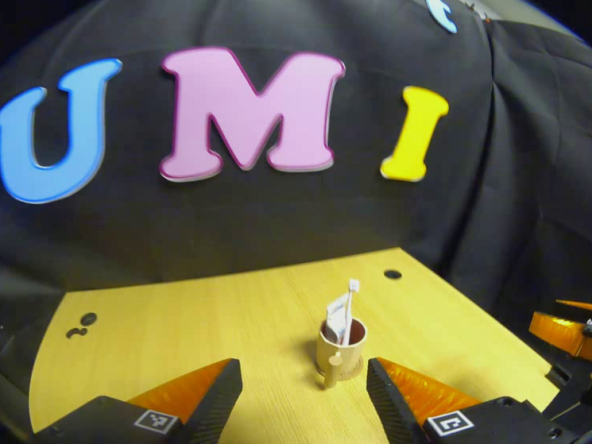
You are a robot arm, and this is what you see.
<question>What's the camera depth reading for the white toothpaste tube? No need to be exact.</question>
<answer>34 centimetres.</answer>
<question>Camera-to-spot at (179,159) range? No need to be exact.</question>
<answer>44 centimetres.</answer>
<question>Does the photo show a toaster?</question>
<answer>No.</answer>
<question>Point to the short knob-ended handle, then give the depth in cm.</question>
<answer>(331,363), 30 centimetres</answer>
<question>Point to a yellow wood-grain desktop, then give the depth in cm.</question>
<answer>(158,333), 44 centimetres</answer>
